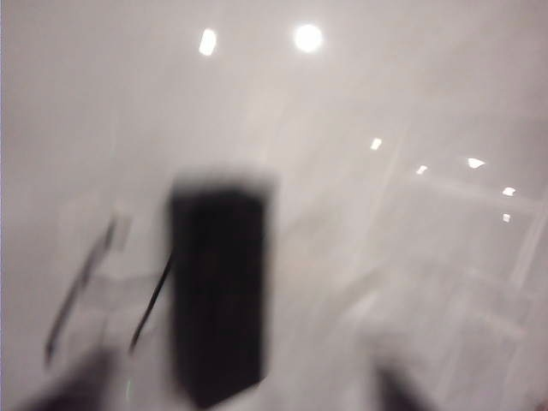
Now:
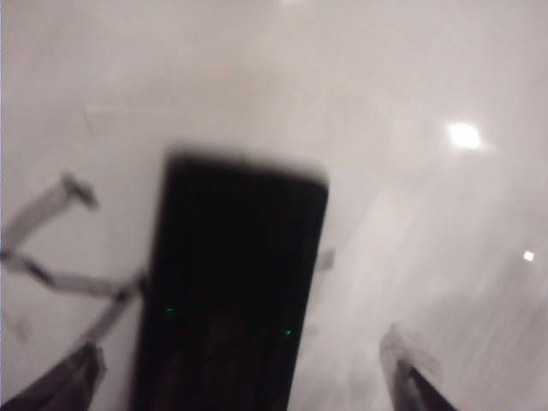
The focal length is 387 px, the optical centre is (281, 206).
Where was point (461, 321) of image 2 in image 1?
[345, 250]
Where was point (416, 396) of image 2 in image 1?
on the gripper
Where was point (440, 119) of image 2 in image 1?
[315, 143]
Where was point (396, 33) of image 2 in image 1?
[284, 101]
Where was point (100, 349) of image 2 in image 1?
[157, 335]
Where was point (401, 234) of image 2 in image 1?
[307, 213]
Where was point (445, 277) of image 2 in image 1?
[334, 229]
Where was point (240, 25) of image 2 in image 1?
[196, 122]
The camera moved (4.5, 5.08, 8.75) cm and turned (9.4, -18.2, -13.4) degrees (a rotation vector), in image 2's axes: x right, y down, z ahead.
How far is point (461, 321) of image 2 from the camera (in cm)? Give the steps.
Same point in image 1: (345, 250)
Lens distortion: small
Corrected for the turn = (345, 250) rotated by (-9.4, 18.2, 13.4) degrees = (465, 357)
Parallax in y = 357 - 321 = 36 px
Pixels from centre = 357 - 206 = 151 px
Depth = (focal length * move down - pixels from centre * move ahead) / parallax = (387 * 5.08 - 151 * 8.75) / 36 = (1965.96 - 1321.25) / 36 = 644.71 / 36 = 17.9 cm
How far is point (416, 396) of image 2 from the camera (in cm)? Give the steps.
Same point in image 1: it moves with the camera, so can't triangulate
Depth ≈ 8.3 cm
